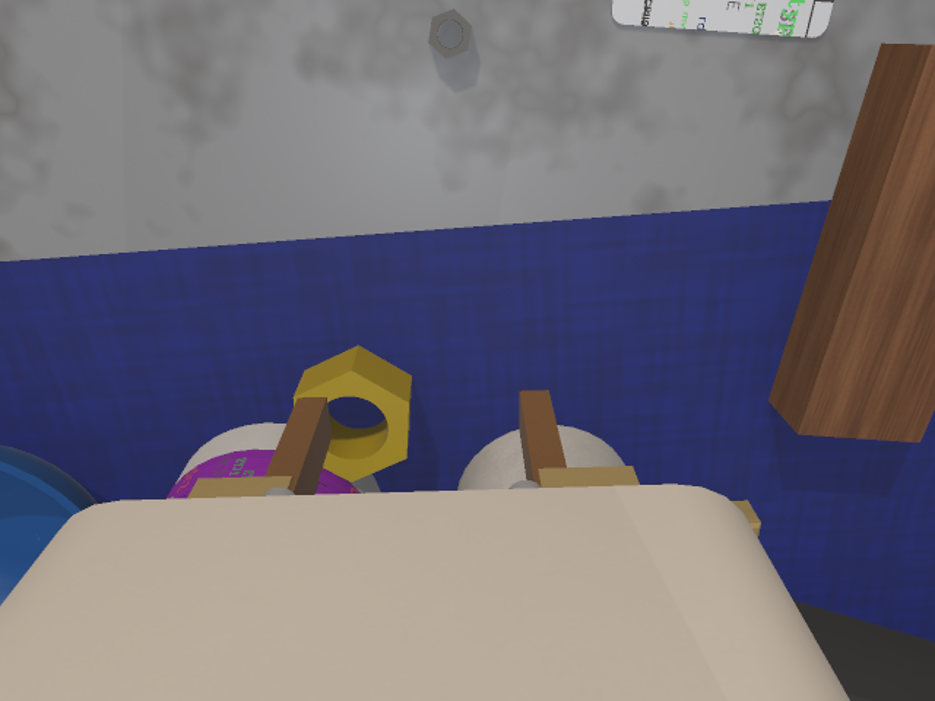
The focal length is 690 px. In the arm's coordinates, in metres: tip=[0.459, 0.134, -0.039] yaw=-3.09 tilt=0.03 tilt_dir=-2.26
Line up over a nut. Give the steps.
Nut: pixel (374, 386)
Going straight down, the gripper lands at: (430, 309)
Offset right in the picture: about -0.016 m
Offset up in the picture: about -0.015 m
Picture right, in the arm's axes = (cos(yaw), sin(yaw)) = (cos(-3.09), sin(-3.09)) = (-0.999, -0.052)
Picture up, in the arm's axes = (-sin(yaw), cos(yaw)) = (0.052, -0.999)
Move = offset right * picture right + offset up * picture up = -0.016 * (-0.999, -0.052) + (-0.015) * (0.052, -0.999) = (0.015, 0.016) m
Goal = tip + move = (0.459, 0.134) + (0.015, 0.016) = (0.474, 0.150) m
Distance to move = sqrt(0.015^2 + 0.016^2) = 0.022 m
Lined up already (within 0.02 m)? 0.022 >= 0.02, so no
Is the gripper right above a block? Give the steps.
Block: pixel (872, 273)
Going straight down, the gripper lands at: (430, 309)
Offset right in the picture: about 0.115 m
Offset up in the picture: about 0.013 m
Picture right, in the arm's axes = (cos(yaw), sin(yaw)) = (cos(-3.09), sin(-3.09)) = (-0.999, -0.052)
Picture up, in the arm's axes = (-sin(yaw), cos(yaw)) = (0.052, -0.999)
Move = offset right * picture right + offset up * picture up = 0.115 * (-0.999, -0.052) + 0.013 * (0.052, -0.999) = (-0.114, -0.019) m
Goal = tip + move = (0.459, 0.134) + (-0.114, -0.019) = (0.345, 0.115) m
Distance to move = sqrt((-0.114)^2 + (-0.019)^2) = 0.116 m
Lined up (within 0.02 m)? 0.116 >= 0.02, so no
